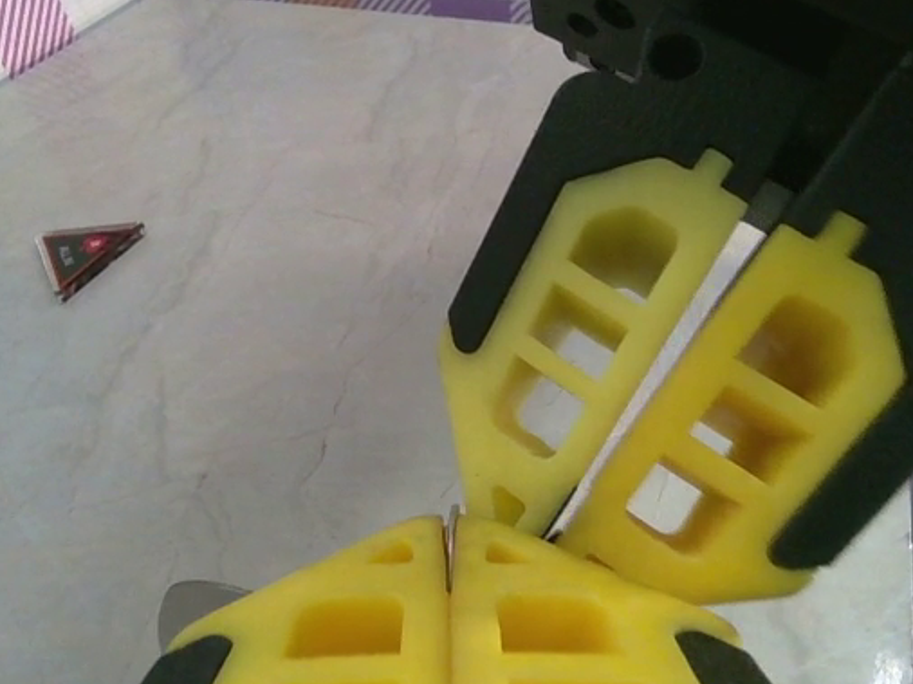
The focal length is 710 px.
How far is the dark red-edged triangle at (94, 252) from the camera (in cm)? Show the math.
Real size ≈ 5.8 cm
Opposite edges: (45, 270), (141, 235)
Apparent size = √((141 − 45)² + (270 − 235)²) = 102 px
Distance from the camera = focal length × real size / apparent size = 710 × 5.8 / 102 = 40.4 cm
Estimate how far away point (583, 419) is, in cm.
8.7
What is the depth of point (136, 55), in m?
0.648
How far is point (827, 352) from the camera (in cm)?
7.9
